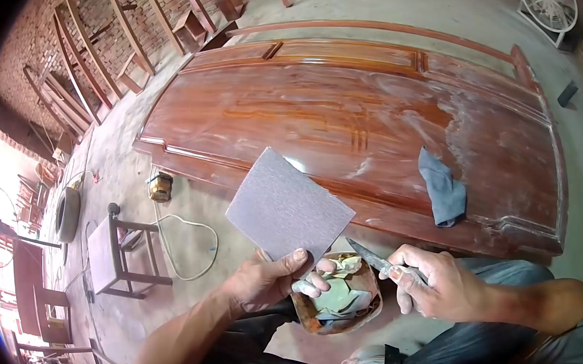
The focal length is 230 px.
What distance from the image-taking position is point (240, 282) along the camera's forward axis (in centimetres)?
25.9

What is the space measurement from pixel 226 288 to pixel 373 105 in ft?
1.85

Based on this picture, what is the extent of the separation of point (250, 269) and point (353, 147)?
1.331ft

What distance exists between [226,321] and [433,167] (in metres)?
0.50

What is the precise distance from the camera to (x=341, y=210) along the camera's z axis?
0.25 meters

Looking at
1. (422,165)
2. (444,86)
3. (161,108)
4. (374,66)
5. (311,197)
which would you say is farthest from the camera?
(161,108)

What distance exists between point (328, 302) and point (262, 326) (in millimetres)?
224

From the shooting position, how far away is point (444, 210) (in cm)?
40.9

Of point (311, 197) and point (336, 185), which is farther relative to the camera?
point (336, 185)

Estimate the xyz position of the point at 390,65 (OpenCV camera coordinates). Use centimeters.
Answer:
(32.2, -40.0, 63.4)

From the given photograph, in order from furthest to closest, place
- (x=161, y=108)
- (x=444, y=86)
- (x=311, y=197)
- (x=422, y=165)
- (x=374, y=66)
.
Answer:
(x=161, y=108), (x=374, y=66), (x=444, y=86), (x=422, y=165), (x=311, y=197)

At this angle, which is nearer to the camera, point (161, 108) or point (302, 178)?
point (302, 178)

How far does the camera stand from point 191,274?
2.716ft

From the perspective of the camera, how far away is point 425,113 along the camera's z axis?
521 mm

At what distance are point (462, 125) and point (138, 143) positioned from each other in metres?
1.27

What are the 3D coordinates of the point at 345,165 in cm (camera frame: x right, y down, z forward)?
(13.2, -4.1, 54.4)

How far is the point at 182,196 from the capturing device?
99.1cm

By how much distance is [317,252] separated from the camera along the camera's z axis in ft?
0.86

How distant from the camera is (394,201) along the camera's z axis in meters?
0.48

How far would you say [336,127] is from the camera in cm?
58.1

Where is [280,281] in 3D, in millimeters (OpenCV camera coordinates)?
(-17, 136, 289)

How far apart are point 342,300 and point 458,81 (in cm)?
77.8

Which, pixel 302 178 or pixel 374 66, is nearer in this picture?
pixel 302 178
